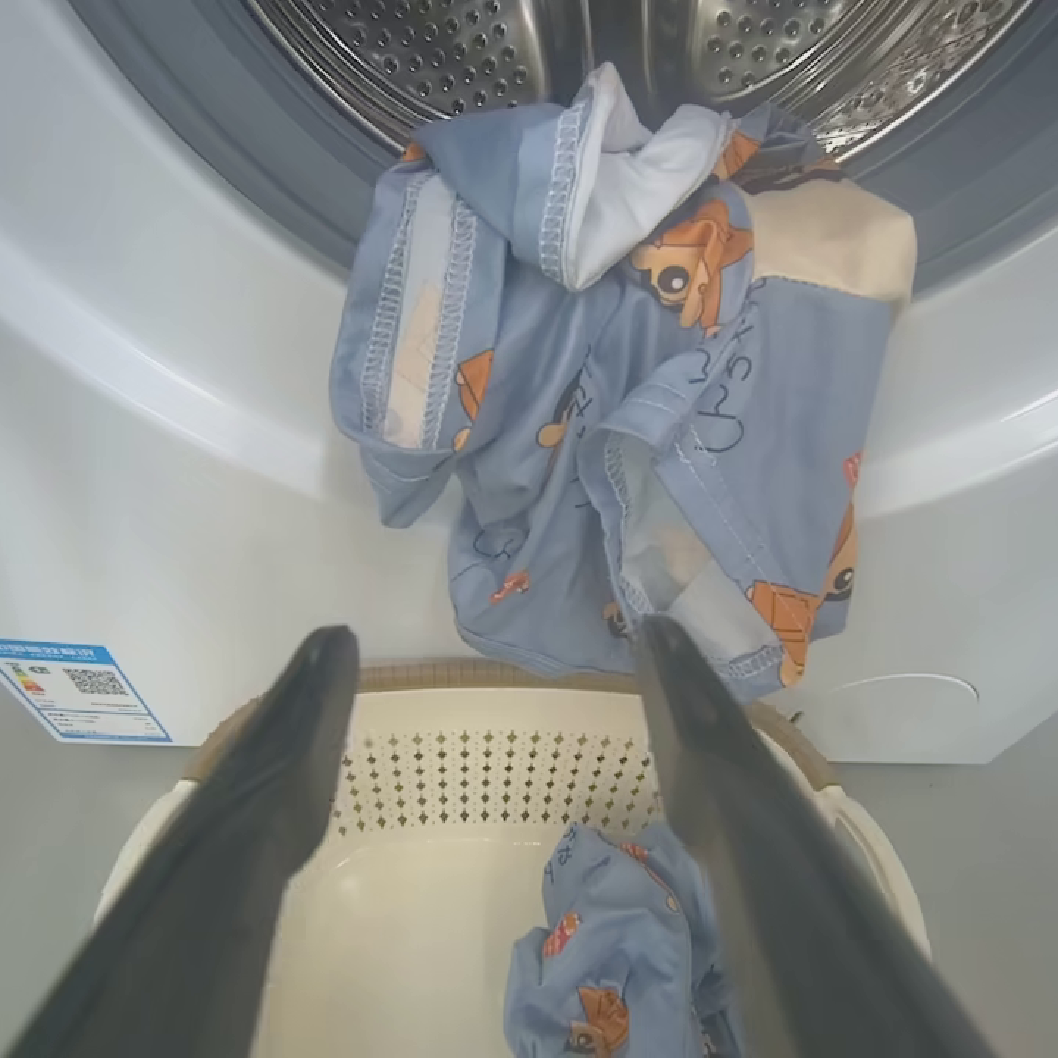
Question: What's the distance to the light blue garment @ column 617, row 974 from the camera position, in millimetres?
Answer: It's about 298 millimetres away.

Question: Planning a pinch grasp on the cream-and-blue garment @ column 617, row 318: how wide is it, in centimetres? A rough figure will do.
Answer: Roughly 16 centimetres.

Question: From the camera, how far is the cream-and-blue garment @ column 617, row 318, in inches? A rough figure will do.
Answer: 8 inches, roughly.

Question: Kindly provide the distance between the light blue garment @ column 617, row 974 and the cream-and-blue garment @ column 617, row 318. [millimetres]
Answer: ~268 millimetres

